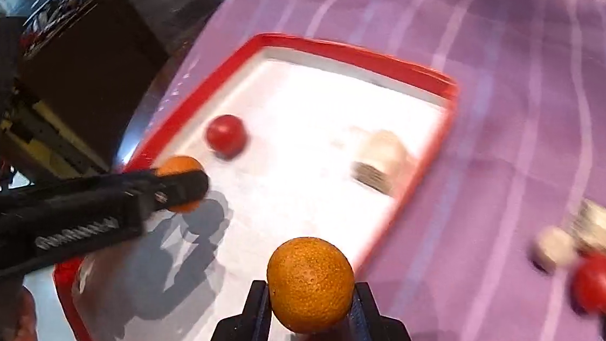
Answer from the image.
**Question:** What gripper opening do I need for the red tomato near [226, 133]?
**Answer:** 3.1 cm

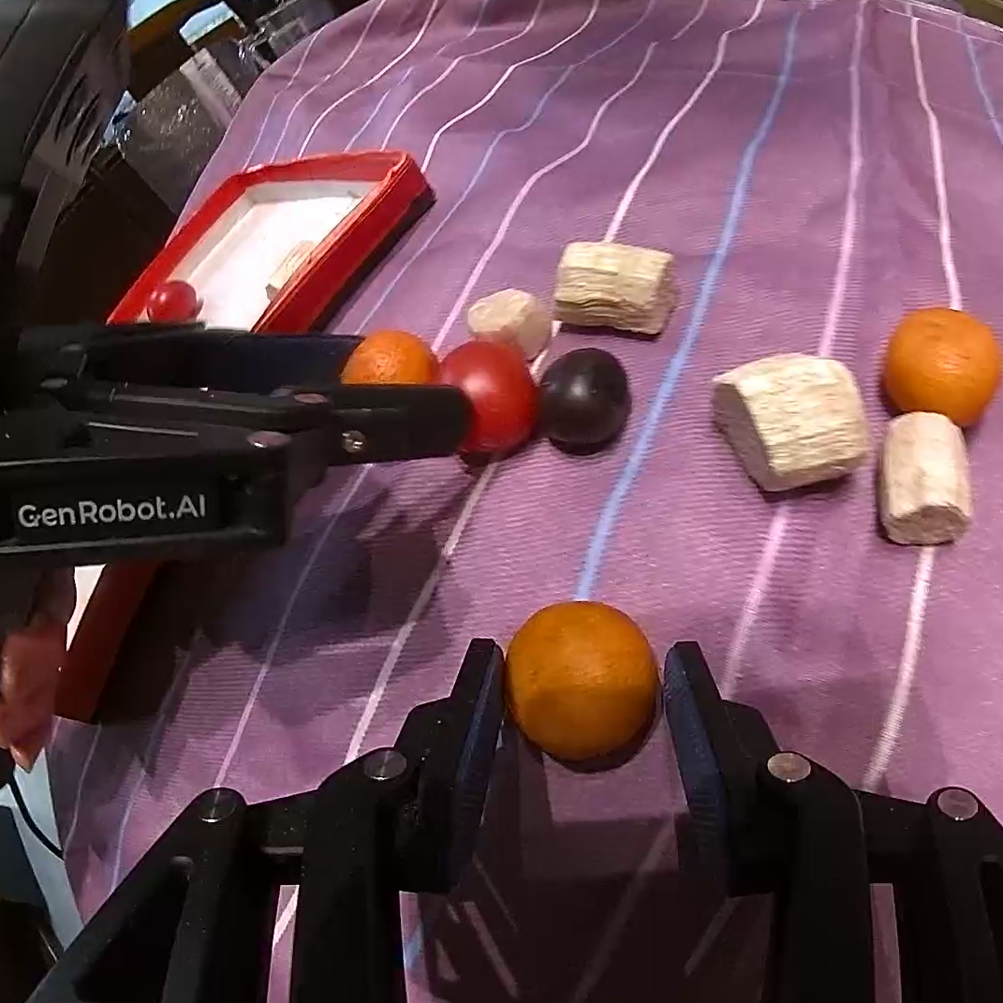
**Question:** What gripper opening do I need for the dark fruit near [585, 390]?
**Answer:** 2.4 cm

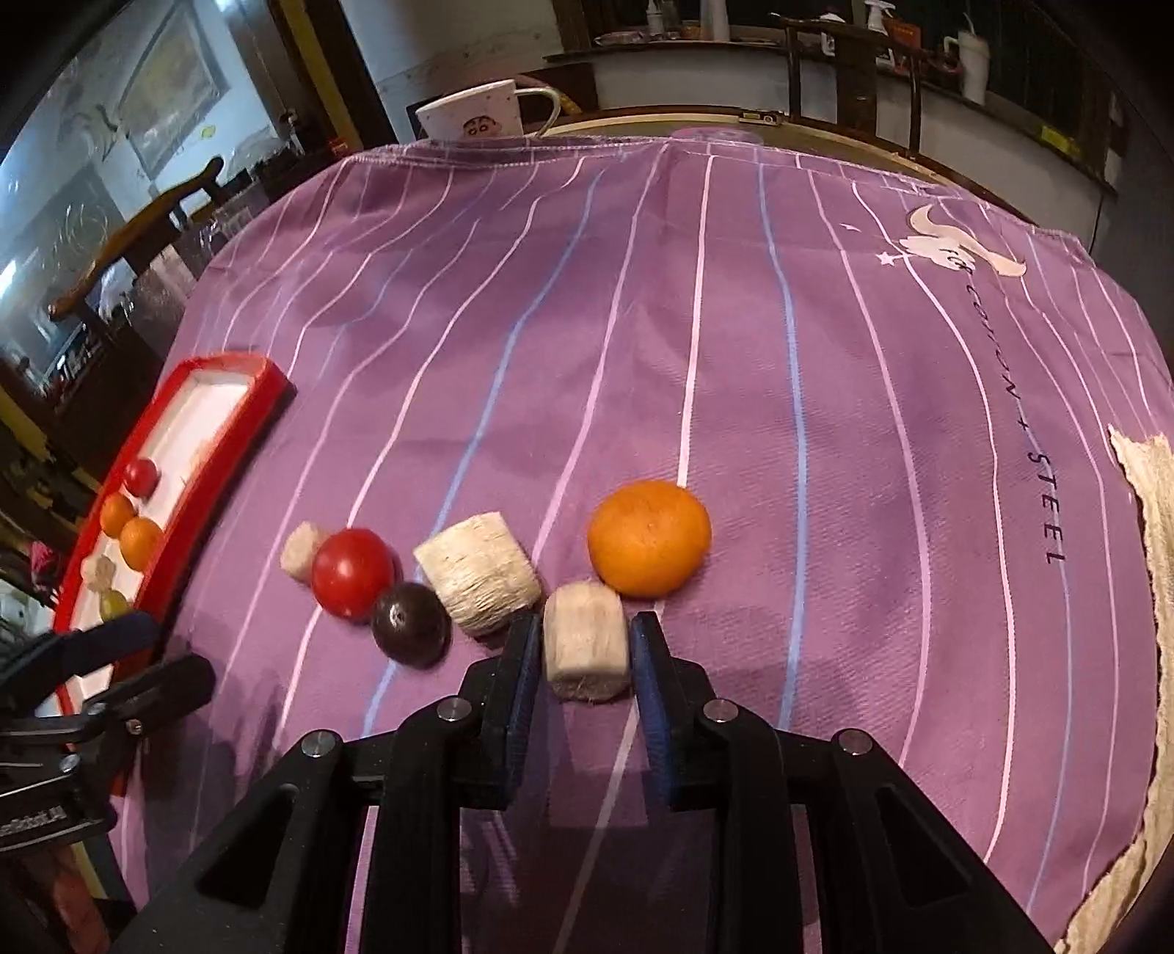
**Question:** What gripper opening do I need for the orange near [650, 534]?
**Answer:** 3.4 cm

